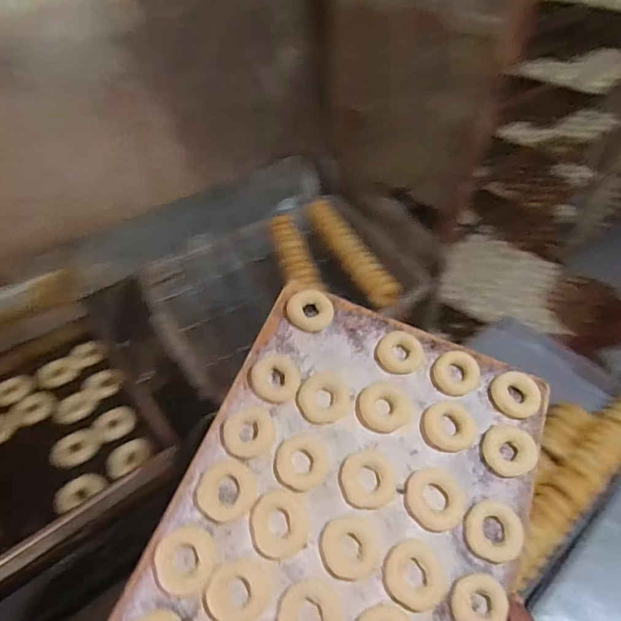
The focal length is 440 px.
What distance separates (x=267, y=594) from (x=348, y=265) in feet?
2.65

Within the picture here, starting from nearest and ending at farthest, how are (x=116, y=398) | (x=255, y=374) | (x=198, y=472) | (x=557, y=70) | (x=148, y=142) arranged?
(x=198, y=472)
(x=255, y=374)
(x=116, y=398)
(x=148, y=142)
(x=557, y=70)

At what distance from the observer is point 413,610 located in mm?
499

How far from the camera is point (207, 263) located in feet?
3.93

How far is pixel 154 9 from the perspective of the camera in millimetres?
1038

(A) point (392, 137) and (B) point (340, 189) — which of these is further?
(B) point (340, 189)

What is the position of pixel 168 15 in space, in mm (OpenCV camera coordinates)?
(-344, -714, 1062)

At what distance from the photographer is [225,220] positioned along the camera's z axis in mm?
1357

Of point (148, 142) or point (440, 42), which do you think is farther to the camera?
point (148, 142)

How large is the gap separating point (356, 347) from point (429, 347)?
11.0 cm

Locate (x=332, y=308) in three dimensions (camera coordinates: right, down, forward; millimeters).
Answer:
(33, -2, 666)

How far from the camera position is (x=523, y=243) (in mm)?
1862

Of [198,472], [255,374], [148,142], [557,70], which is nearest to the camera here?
[198,472]

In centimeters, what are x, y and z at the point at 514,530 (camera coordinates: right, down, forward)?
(25.1, 27.1, 54.0)

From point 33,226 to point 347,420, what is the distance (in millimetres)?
875

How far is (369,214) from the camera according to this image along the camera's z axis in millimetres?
1400

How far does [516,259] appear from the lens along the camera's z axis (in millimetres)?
1503

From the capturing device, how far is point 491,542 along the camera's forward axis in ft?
1.76

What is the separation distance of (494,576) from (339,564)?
18.5cm

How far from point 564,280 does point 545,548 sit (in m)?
0.95

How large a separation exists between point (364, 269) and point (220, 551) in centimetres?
77.7

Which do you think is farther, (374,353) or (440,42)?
(440,42)

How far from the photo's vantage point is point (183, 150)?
122.2 centimetres
